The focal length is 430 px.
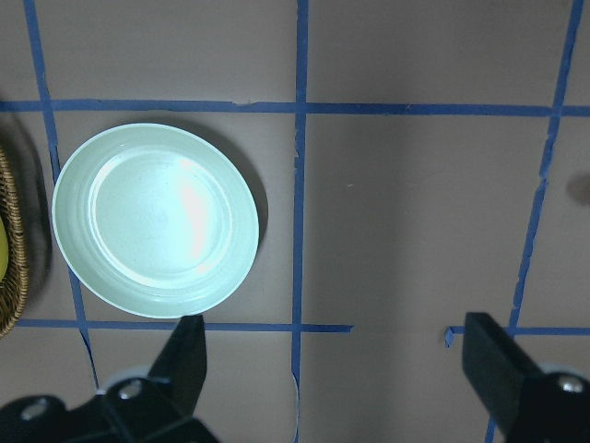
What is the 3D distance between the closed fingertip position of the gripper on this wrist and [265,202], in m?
0.28

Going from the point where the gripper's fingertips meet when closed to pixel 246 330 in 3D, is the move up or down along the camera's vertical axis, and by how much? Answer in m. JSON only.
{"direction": "down", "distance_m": 0.083}

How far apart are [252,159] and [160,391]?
0.33 m

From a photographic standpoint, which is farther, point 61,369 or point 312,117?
point 61,369

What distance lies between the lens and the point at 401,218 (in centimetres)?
43.3

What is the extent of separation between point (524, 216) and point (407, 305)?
148mm

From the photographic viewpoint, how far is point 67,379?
1.637 ft

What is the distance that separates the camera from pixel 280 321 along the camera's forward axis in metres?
0.47

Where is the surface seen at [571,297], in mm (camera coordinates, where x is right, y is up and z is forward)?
(289, -83, 462)

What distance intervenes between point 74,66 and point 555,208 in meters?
0.48

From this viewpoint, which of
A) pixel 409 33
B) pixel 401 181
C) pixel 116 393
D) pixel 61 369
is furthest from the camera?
pixel 61 369

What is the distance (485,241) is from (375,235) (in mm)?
113

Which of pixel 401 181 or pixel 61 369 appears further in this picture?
pixel 61 369

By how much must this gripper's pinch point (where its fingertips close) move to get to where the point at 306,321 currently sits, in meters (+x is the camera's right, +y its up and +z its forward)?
(-0.006, -0.072, 0.313)

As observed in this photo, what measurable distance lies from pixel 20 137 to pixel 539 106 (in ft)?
1.60

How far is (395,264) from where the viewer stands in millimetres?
449

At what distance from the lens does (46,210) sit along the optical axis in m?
0.43

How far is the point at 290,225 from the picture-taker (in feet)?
1.43

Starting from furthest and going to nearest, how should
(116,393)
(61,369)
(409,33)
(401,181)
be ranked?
(61,369) → (401,181) → (409,33) → (116,393)

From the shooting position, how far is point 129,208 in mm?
424

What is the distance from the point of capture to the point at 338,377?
49.6 centimetres

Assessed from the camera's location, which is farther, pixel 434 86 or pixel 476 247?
pixel 476 247

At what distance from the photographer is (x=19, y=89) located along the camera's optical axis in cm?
39.5

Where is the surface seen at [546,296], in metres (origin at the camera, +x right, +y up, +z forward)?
(0.262, -0.082, 0.461)

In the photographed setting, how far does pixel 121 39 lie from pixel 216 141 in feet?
0.39

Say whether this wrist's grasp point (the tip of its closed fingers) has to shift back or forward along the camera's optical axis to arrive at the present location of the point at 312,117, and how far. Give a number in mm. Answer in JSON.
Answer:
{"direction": "forward", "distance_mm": 243}

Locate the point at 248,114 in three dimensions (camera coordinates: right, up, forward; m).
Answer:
(-0.050, 0.098, 0.401)
